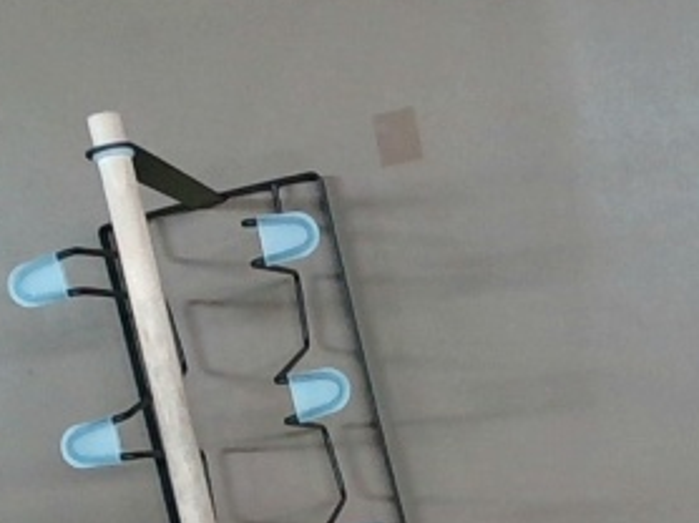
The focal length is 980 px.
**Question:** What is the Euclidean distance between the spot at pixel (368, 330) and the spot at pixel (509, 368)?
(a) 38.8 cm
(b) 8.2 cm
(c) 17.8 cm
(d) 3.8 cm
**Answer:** (b) 8.2 cm

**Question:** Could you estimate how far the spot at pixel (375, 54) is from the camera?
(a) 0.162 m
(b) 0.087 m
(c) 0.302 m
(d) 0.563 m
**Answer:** (d) 0.563 m

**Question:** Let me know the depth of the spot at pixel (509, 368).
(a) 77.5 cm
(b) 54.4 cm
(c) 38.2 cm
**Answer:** (b) 54.4 cm

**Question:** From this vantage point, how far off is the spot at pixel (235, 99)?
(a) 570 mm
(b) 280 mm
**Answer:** (a) 570 mm

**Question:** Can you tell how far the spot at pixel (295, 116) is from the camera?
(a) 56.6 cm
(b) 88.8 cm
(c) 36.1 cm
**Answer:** (a) 56.6 cm

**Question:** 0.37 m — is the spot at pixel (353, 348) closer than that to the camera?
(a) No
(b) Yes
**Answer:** (a) No

